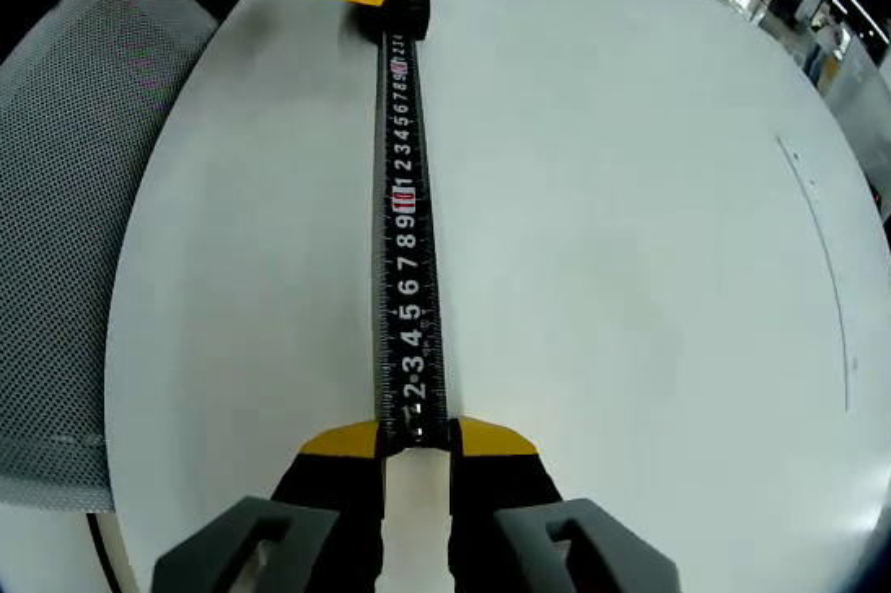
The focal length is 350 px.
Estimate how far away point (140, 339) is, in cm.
13.7
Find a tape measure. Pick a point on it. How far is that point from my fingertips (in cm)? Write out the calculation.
Where the fingertips would meet: at (430, 407), depth ≈ 12.5 cm
Tape measure: at (409, 357), depth ≈ 11.5 cm
Forward = object depth - fingertip depth = 11.5 - 12.5 = -1.0 cm
Right of the fingertips ≈ -0.8 cm
Down from the fingertips ≈ -2.5 cm
Straight-line distance = sqrt(forward^2 + right^2 + down^2) = sqrt((-1.0)^2 + (-0.8)^2 + (-2.5)^2) = 2.8 cm
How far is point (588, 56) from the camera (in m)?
0.200
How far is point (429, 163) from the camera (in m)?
0.166
